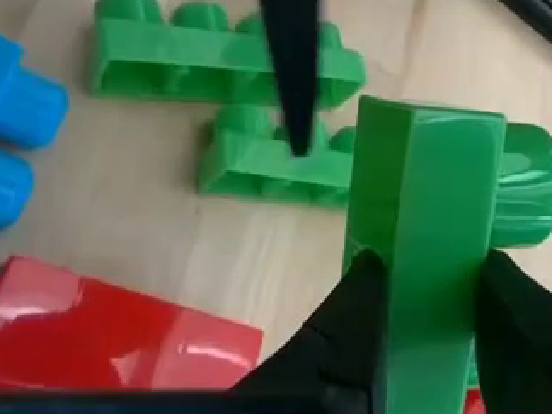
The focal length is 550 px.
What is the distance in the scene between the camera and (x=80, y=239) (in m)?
0.23

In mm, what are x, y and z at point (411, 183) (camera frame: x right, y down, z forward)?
(23, -4, 90)

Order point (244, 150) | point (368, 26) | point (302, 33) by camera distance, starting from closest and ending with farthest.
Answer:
point (302, 33) < point (244, 150) < point (368, 26)

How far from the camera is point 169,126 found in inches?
10.13

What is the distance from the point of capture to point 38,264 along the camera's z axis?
195 mm

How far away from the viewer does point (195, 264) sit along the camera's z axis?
252 mm

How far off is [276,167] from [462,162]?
15.7cm

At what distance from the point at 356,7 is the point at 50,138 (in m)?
0.20

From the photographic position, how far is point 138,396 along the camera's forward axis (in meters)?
0.04

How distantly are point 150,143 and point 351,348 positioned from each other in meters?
0.20

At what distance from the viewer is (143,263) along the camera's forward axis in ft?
0.80

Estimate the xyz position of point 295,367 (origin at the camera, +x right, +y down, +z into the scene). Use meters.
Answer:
(0.003, 0.018, 0.064)

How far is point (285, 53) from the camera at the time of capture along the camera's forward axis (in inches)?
3.85

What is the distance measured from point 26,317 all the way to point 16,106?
70 mm

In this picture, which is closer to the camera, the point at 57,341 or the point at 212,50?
the point at 57,341

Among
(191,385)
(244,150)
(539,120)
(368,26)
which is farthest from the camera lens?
(539,120)

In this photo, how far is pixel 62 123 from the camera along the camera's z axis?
236 millimetres

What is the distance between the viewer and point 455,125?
0.287 feet

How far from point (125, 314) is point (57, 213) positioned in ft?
0.17

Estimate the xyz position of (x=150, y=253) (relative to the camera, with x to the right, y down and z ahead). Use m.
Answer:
(-0.051, 0.019, 0.244)

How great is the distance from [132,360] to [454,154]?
0.496 feet

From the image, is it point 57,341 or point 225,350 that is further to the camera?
point 225,350

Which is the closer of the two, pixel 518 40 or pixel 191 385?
pixel 191 385
